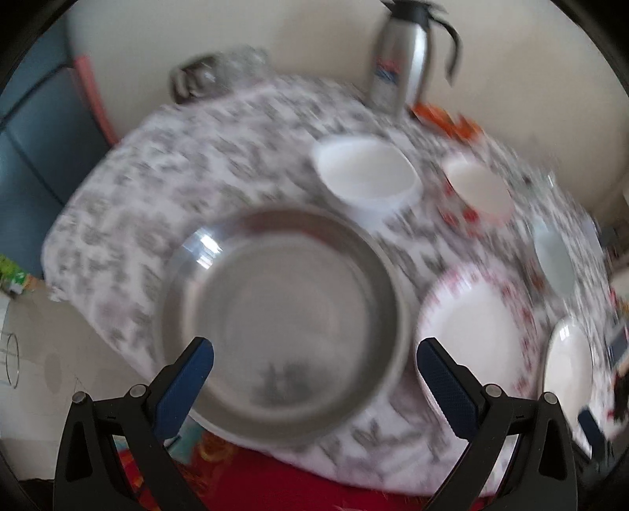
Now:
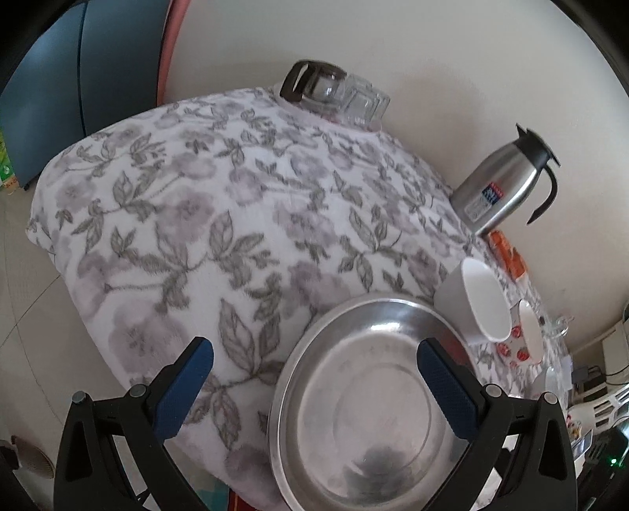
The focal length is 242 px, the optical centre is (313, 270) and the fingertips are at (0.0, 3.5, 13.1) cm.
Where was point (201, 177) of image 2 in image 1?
[128, 199]
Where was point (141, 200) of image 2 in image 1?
[99, 234]
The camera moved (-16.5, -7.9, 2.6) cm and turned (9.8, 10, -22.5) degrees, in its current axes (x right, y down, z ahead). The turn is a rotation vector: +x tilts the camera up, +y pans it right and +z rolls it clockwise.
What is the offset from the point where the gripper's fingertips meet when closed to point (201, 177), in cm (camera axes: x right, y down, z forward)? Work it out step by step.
In image 1: (128, 199)
Lens distortion: too large to triangulate
Estimated depth ~ 24.2 cm
Right of the camera ~ -12.8 cm
Down from the camera ~ -10.7 cm
From the fingertips = (right, down, depth) - fingertips = (-12.8, -10.7, 24.2) - (0.0, 3.5, 13.1) = (-12.8, -14.2, 11.1) cm
Between the fingers? no
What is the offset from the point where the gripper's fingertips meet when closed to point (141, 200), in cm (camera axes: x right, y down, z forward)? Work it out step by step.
In image 1: (99, 234)
Lens distortion: too large to triangulate
Estimated depth ~ 19.9 cm
Right of the camera ~ -18.1 cm
Down from the camera ~ -7.4 cm
From the fingertips = (right, down, depth) - fingertips = (-18.1, -7.4, 19.9) - (0.0, 3.5, 13.1) = (-18.1, -10.9, 6.8) cm
Between the fingers? no
